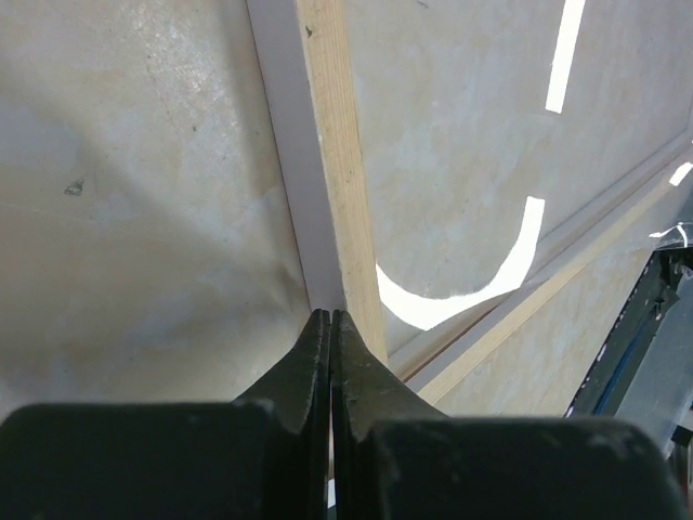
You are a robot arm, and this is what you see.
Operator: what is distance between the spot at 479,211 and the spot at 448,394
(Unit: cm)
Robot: About 9.9 cm.
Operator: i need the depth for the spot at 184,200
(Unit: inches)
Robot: About 4.9 in.
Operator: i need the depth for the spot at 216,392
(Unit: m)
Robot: About 0.147 m.
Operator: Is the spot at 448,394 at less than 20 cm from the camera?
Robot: No.
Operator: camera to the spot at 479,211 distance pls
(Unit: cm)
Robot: About 22.4 cm.
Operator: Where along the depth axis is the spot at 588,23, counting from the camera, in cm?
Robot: About 24.9 cm.
